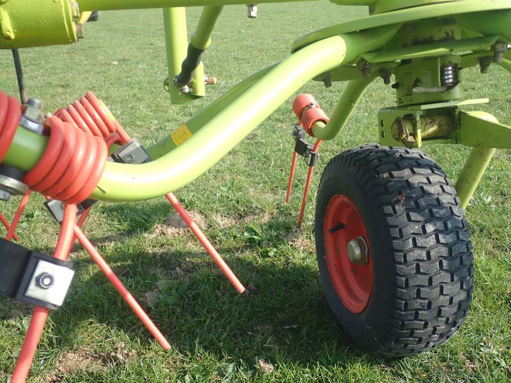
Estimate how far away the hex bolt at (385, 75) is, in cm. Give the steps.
Opposite edges: (385, 67), (385, 84)
True span ≈ 3.1 cm
Apparent span = 84 − 67 = 17 px
Focal length ≈ 560 px
Distance from the camera = focal length × true span ÷ apparent span = 560 × 3.1 ÷ 17 = 102.1 cm
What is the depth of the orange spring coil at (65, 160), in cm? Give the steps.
Opposite edges: (81, 129), (54, 199)
True span ≈ 6.1 cm
Apparent span = √((81 − 54)² + (199 − 129)²) = 75 px
Distance from the camera = focal length × true span ÷ apparent span = 560 × 6.1 ÷ 75 = 45.5 cm
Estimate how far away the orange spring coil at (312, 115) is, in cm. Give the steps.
Opposite edges: (292, 104), (314, 135)
True span ≈ 10.1 cm
Apparent span = √((314 − 292)² + (135 − 104)²) = 38 px
Distance from the camera = focal length × true span ÷ apparent span = 560 × 10.1 ÷ 38 = 148.8 cm
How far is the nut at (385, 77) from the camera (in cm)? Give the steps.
Opposite edges: (386, 68), (386, 84)
True span ≈ 3.1 cm
Apparent span = 84 − 68 = 16 px
Distance from the camera = focal length × true span ÷ apparent span = 560 × 3.1 ÷ 16 = 108.5 cm
